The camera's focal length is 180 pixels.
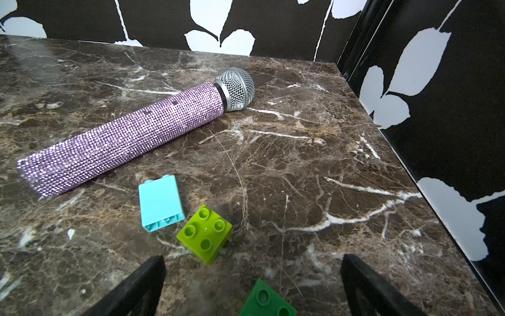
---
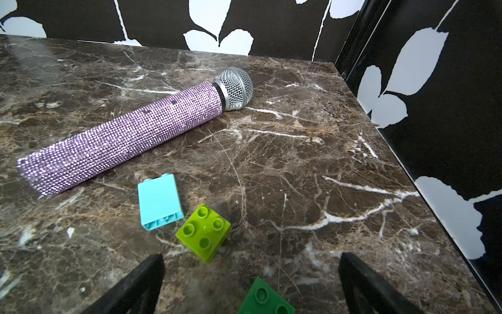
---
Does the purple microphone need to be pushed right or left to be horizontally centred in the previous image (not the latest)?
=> right
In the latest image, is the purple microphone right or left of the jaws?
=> left
